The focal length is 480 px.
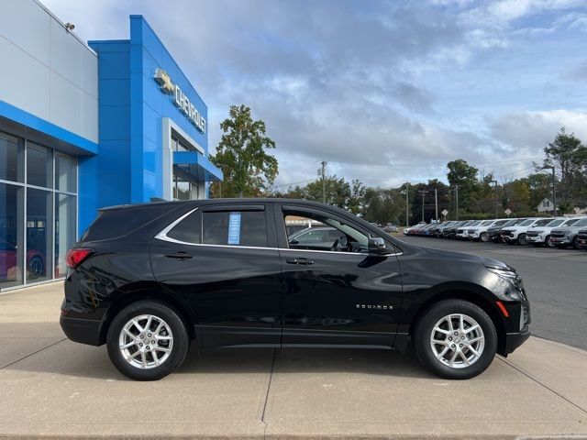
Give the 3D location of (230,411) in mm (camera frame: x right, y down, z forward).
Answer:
(-511, 1556, 3924)

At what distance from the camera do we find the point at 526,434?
3486 mm

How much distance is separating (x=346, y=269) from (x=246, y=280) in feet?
3.16

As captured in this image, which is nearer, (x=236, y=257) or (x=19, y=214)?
(x=236, y=257)

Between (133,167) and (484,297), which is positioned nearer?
(484,297)

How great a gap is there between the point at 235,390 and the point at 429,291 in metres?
2.04

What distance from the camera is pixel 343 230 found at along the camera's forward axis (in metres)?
5.05

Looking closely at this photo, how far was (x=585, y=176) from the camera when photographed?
63844 millimetres

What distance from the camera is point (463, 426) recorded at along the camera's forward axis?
3621 millimetres

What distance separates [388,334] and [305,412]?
118cm

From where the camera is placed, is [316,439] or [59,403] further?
[59,403]

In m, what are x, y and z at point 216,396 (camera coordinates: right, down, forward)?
(-0.67, 1.55, 4.24)

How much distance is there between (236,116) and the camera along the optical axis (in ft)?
102

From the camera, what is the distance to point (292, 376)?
475cm

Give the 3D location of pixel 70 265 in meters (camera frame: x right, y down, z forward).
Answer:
(-2.22, 0.45, 4.79)

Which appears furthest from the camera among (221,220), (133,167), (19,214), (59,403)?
(133,167)

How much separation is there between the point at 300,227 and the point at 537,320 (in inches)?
180

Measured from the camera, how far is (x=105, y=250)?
472 centimetres

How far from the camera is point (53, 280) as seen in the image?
12609 millimetres

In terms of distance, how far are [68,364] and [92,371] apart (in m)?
0.44

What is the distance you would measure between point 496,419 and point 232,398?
216 cm

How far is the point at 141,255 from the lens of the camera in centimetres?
467

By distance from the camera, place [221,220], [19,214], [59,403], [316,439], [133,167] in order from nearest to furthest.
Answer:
[316,439] < [59,403] < [221,220] < [19,214] < [133,167]
